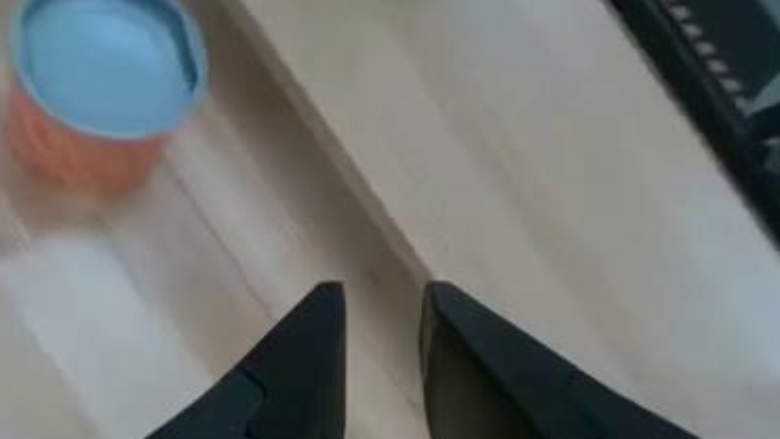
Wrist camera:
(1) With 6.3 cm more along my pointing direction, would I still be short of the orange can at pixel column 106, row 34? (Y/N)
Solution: Y
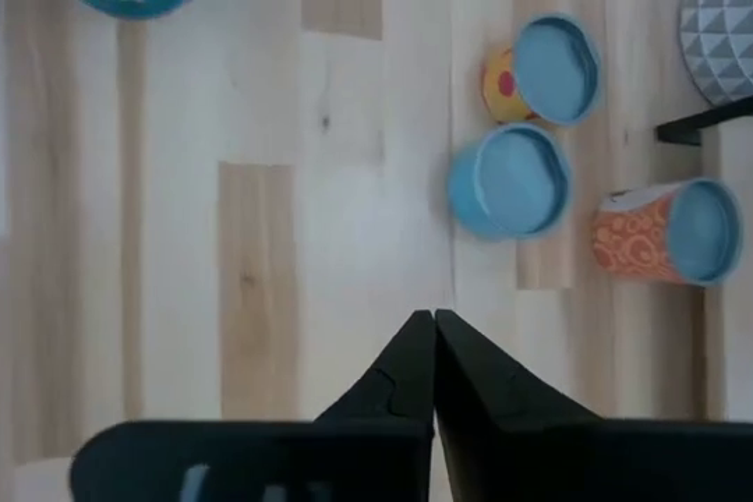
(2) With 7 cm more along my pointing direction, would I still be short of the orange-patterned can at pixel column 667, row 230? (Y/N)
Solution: Y
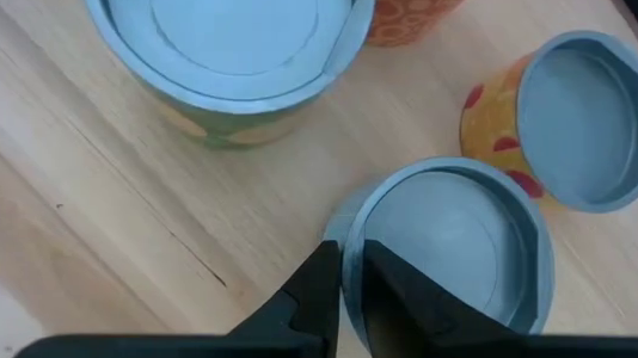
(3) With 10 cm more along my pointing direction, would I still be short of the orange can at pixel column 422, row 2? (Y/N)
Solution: N
